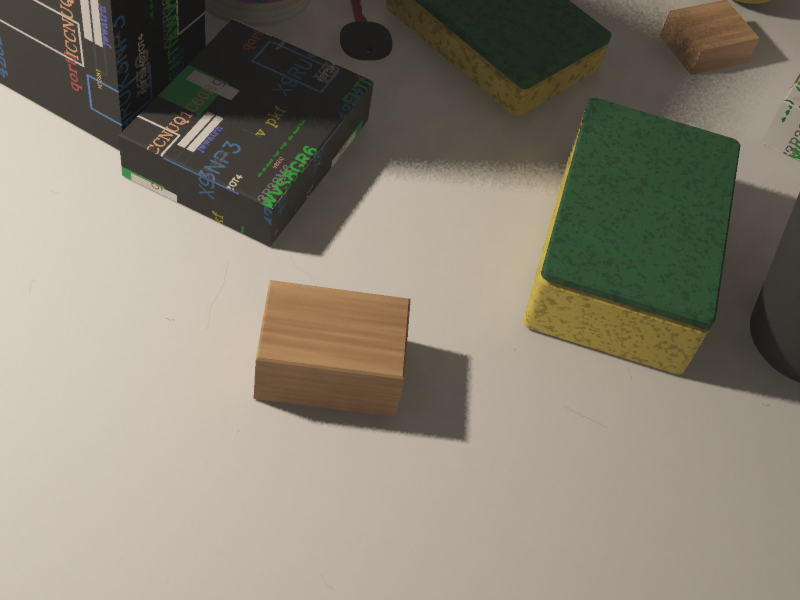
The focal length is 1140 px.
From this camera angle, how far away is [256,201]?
47.6cm

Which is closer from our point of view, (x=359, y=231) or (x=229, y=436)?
(x=229, y=436)

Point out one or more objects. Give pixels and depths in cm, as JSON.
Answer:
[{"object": "sponge", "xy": [637, 237], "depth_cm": 47.3}, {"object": "key", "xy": [365, 37], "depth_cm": 58.1}]

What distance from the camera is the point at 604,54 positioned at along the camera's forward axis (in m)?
0.583

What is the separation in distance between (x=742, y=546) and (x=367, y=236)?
203 millimetres

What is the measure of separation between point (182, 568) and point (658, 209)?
0.796ft

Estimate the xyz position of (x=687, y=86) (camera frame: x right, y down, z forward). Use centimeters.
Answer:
(15.0, -11.1, 59.5)

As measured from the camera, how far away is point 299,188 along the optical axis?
497 mm

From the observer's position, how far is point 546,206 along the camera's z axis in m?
0.532

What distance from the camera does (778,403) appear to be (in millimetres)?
482

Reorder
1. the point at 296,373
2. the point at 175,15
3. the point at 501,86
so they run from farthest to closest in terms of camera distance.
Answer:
the point at 501,86 > the point at 175,15 > the point at 296,373

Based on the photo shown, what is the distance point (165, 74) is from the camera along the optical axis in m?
0.514

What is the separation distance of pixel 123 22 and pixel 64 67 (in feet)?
0.157

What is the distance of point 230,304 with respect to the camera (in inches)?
18.72

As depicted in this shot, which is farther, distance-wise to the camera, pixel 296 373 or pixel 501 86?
pixel 501 86

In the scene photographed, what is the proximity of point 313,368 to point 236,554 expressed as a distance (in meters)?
0.073

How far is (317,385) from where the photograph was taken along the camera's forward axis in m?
0.438

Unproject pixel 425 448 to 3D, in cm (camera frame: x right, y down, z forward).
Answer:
(1.0, 5.8, 44.7)
